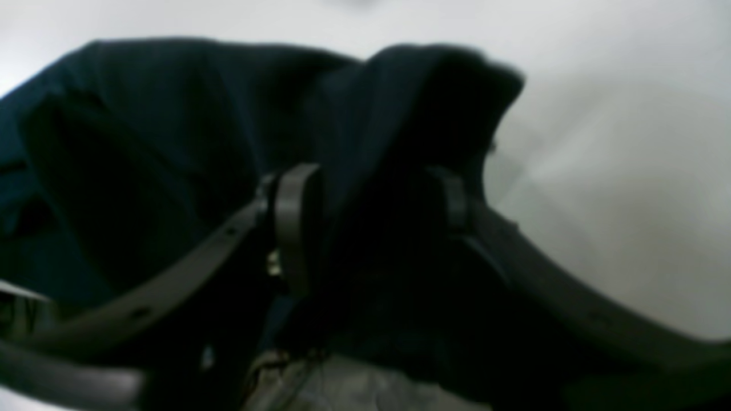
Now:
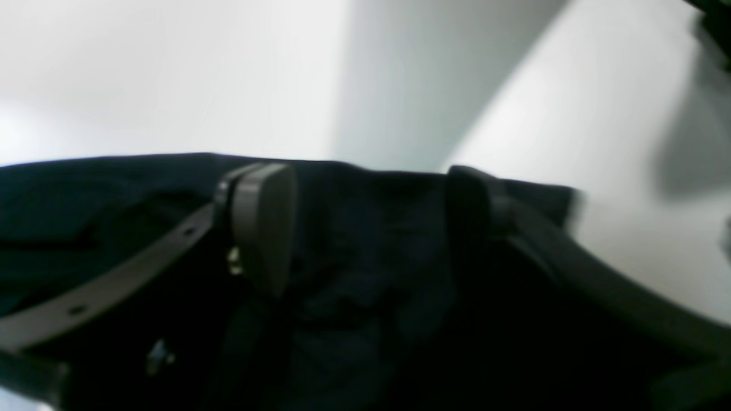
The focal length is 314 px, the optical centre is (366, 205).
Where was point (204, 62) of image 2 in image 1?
out of view
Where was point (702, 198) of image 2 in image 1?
out of view
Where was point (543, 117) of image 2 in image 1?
out of view
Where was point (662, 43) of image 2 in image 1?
out of view
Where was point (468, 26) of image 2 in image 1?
out of view
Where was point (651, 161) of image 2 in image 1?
out of view
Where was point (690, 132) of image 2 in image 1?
out of view
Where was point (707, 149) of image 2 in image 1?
out of view
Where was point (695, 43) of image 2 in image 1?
out of view
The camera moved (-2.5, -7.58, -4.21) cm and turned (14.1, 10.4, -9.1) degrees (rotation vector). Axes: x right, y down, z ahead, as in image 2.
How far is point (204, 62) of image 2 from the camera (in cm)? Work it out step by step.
In image 1: out of view, so can't triangulate
Depth by eye ≈ 24.8 cm
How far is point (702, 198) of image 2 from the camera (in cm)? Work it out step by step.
In image 1: out of view, so can't triangulate
Depth by eye ≈ 18.9 cm
